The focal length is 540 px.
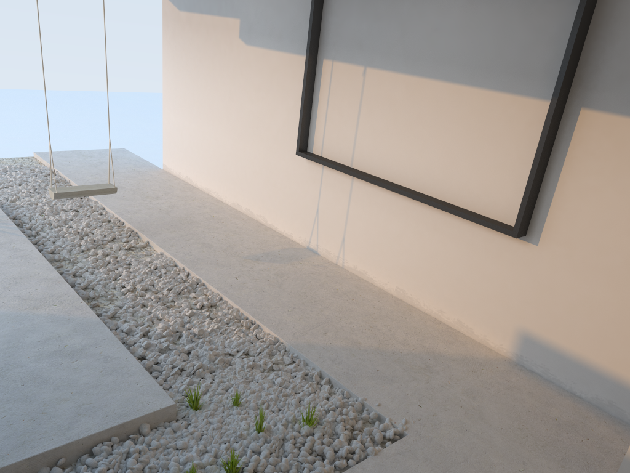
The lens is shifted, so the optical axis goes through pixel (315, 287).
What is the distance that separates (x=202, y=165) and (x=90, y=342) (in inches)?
124

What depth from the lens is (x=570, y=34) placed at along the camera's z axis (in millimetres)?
2664

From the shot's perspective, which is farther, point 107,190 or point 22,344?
point 107,190

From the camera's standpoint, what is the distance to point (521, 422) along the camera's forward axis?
2.76 m

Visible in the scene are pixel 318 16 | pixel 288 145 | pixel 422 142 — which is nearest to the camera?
pixel 422 142

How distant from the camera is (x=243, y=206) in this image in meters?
5.15

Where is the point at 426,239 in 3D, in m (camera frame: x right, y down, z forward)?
(0.74, -0.32, 3.61)

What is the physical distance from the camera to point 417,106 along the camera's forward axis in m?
3.42

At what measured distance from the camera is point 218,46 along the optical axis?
16.2ft

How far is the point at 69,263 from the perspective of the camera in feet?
12.8

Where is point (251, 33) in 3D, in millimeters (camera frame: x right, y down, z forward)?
(-533, -2128, 4550)

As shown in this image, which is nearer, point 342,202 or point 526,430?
point 526,430

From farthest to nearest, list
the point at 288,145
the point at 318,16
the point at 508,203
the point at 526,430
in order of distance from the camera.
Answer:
1. the point at 288,145
2. the point at 318,16
3. the point at 508,203
4. the point at 526,430

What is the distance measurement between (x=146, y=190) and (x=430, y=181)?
3.17m

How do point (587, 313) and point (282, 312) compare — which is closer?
point (587, 313)

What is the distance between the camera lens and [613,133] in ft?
8.61

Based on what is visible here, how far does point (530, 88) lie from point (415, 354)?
1.58m

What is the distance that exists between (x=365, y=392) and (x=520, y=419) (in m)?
0.80

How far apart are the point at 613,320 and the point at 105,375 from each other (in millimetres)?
2560

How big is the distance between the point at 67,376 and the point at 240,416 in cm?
84

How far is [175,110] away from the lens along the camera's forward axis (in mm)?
5762

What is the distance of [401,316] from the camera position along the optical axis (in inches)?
143

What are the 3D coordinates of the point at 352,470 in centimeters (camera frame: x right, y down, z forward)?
(16, 78, 231)
